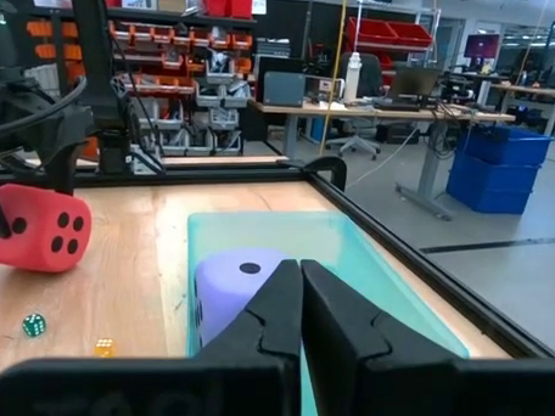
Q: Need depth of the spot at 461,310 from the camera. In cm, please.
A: About 42.5 centimetres from the camera.
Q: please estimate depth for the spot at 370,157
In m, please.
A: Approximately 4.281 metres.
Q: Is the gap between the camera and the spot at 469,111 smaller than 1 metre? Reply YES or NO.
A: NO
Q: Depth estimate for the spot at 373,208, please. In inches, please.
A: Its depth is about 120.4 inches.
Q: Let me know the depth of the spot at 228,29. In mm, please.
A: Approximately 2187 millimetres.
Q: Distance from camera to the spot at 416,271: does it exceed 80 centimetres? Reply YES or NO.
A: NO
